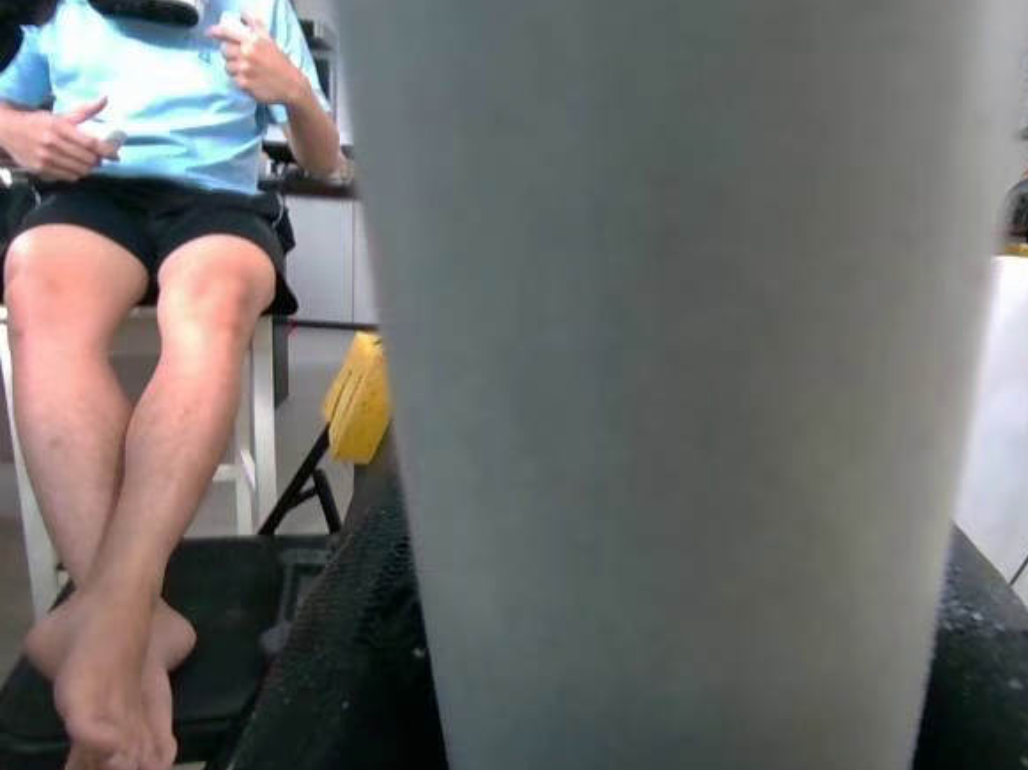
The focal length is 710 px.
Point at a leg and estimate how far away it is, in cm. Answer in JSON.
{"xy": [218, 280], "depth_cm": 102.7}
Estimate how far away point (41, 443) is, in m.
0.858
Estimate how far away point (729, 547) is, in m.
0.054
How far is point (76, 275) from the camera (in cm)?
96.0
